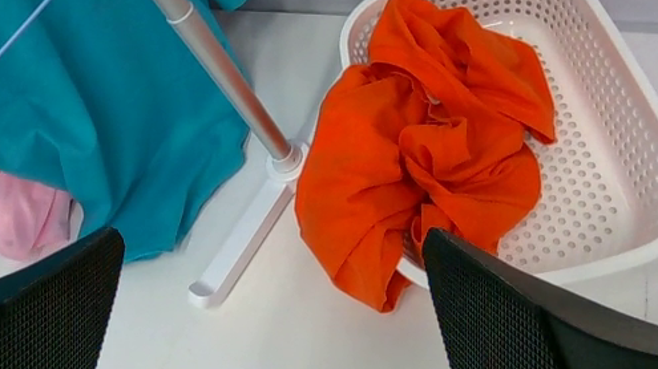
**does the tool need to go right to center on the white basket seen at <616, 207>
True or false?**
True.

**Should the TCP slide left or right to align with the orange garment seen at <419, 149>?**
Right.

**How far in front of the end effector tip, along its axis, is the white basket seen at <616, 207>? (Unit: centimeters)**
18.2 centimeters.

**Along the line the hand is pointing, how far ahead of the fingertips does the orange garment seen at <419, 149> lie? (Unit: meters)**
0.222 meters.

